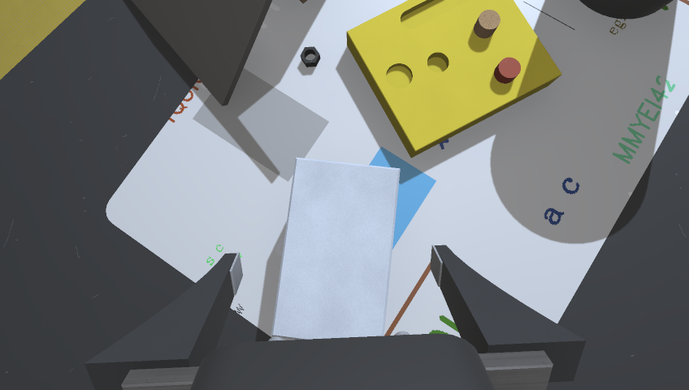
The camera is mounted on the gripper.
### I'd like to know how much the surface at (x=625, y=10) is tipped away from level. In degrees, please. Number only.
87

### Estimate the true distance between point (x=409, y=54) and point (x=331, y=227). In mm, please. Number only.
141

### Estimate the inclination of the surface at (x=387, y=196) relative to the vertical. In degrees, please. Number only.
90

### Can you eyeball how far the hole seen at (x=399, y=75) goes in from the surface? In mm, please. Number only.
4

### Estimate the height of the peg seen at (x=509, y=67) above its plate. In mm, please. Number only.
9

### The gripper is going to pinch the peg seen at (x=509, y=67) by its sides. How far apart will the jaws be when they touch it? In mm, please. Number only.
15

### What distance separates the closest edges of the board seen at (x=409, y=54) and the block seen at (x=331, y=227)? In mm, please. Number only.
25

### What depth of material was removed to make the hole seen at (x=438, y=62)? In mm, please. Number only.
7

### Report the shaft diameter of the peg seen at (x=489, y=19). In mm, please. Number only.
15

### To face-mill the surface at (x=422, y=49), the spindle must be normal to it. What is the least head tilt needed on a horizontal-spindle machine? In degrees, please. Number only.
90

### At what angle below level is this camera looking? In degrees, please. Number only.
82

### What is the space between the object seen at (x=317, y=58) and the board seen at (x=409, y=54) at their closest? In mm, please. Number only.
23

